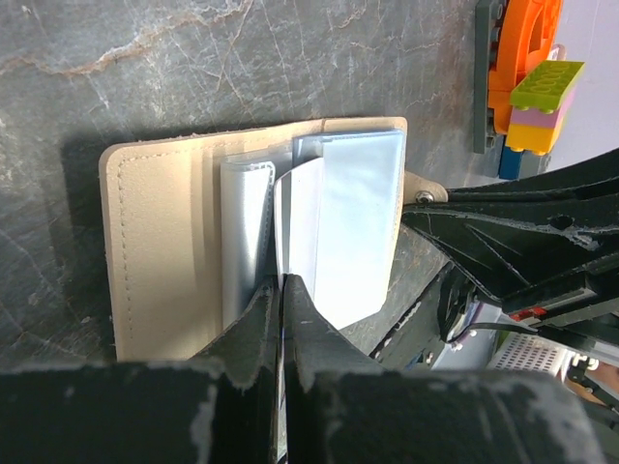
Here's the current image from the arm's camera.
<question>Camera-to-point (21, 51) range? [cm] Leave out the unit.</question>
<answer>8.0</answer>
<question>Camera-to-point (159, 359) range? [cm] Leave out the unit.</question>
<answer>12.2</answer>
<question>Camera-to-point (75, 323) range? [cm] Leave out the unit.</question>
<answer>10.5</answer>
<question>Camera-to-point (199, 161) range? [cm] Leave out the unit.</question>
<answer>11.7</answer>
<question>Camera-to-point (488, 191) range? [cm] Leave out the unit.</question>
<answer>22.8</answer>
